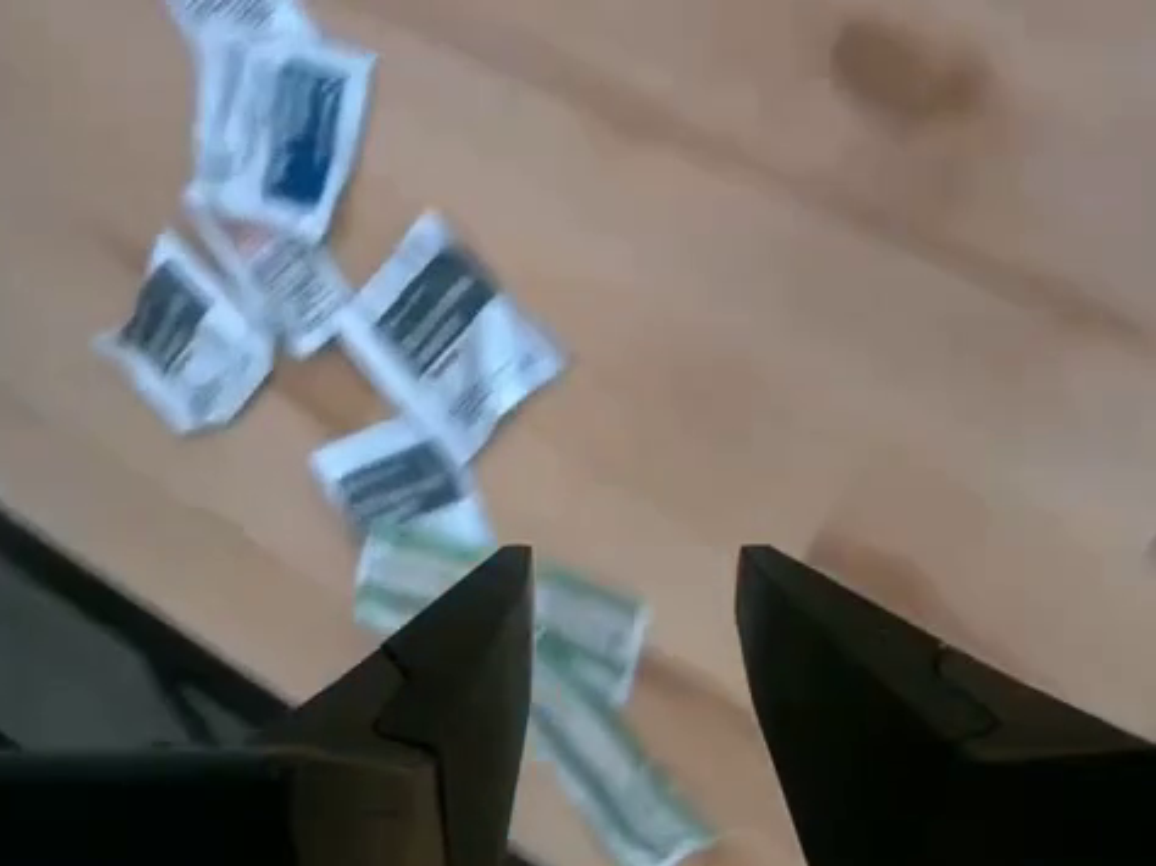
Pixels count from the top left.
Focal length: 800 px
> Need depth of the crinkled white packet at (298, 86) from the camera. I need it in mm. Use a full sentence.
Looking through the camera, the crinkled white packet at (298, 86) is about 214 mm away.
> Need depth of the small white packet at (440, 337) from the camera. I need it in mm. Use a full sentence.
Looking through the camera, the small white packet at (440, 337) is about 221 mm away.
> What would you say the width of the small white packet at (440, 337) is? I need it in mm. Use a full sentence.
The small white packet at (440, 337) measures 54 mm across.
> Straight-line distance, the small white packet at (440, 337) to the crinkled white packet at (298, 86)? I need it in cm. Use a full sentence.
The direct distance between the small white packet at (440, 337) and the crinkled white packet at (298, 86) works out to 7.8 cm.
